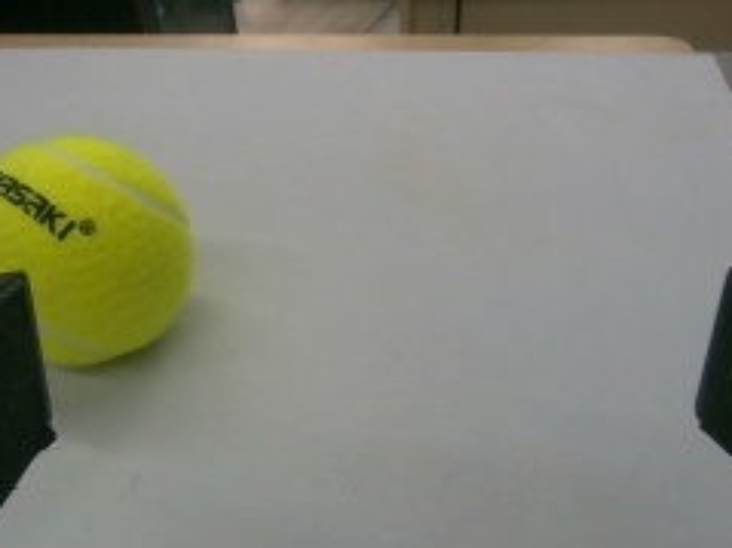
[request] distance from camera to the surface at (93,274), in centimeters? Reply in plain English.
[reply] Depth: 16.5 cm.
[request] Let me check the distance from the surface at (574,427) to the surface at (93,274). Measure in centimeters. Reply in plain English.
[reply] It comes to 12.9 cm.
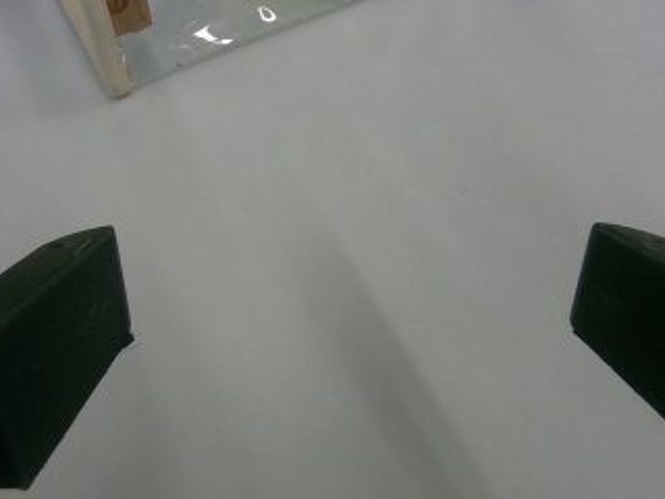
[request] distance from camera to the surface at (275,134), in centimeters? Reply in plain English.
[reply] Depth: 20.0 cm.
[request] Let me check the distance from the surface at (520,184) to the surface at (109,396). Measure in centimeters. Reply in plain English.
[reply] It comes to 18.3 cm.
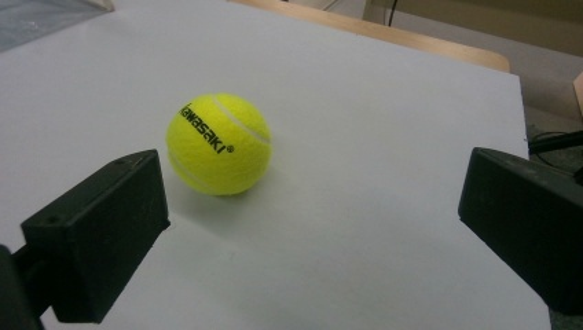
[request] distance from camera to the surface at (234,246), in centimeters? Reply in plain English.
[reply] Depth: 18.5 cm.
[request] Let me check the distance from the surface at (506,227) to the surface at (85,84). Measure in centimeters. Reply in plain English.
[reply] It comes to 34.7 cm.
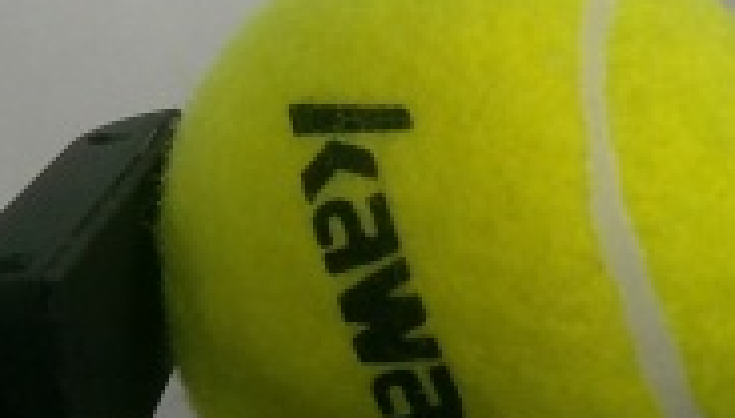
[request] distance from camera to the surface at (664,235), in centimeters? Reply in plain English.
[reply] Depth: 6.6 cm.
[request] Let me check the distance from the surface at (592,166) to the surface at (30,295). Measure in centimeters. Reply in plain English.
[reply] It comes to 4.5 cm.
